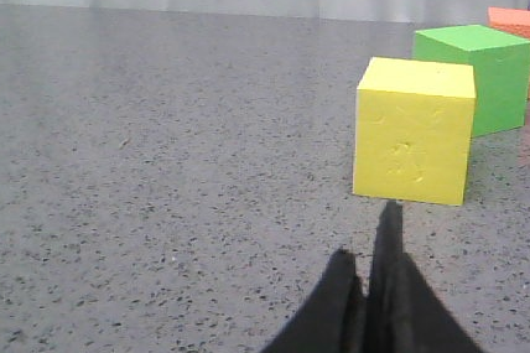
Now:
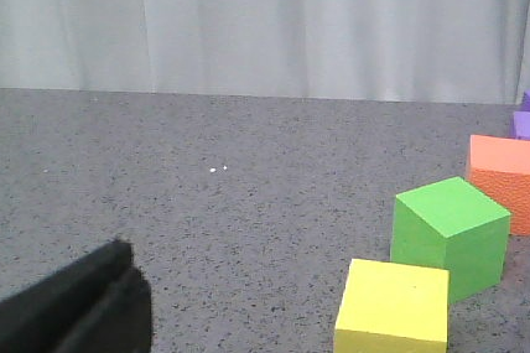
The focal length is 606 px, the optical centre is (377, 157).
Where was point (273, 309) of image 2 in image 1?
[288, 135]
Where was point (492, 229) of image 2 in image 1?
[514, 54]
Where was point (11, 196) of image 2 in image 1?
[19, 64]
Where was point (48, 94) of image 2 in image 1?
[59, 9]
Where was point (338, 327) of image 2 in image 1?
[361, 87]
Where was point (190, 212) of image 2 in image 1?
[201, 78]
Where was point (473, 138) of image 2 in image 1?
[491, 8]
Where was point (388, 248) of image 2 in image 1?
hidden
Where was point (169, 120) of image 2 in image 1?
[179, 26]
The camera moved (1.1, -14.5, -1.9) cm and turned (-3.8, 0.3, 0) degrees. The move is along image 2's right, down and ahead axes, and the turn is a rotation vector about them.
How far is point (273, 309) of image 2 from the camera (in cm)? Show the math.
In image 1: (288, 135)
Lens distortion: small
With the camera's turn undone = (288, 135) rotated by (3.8, -0.3, 0) degrees = (284, 95)
Parallax in y = 95 - 309 = -214 px
Pixels from centre = 95 - 157 = -62 px
Depth = (focal length * move down - pixels from centre * move ahead) / parallax = (606 * (-14.5) - (-62) * (-1.9)) / (-214) = (-8787 - 117.8) / (-214) = -8904.8 / (-214) = 41.6 cm
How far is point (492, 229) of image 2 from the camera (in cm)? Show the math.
In image 1: (514, 54)
Lens distortion: small
With the camera's turn undone = (514, 54) rotated by (3.8, -0.3, 0) degrees = (513, 12)
Parallax in y = 12 - 229 = -217 px
Pixels from centre = 12 - 157 = -145 px
Depth = (focal length * move down - pixels from centre * move ahead) / parallax = (606 * (-14.5) - (-145) * (-1.9)) / (-217) = (-8787 - 275.5) / (-217) = -9062.5 / (-217) = 41.8 cm
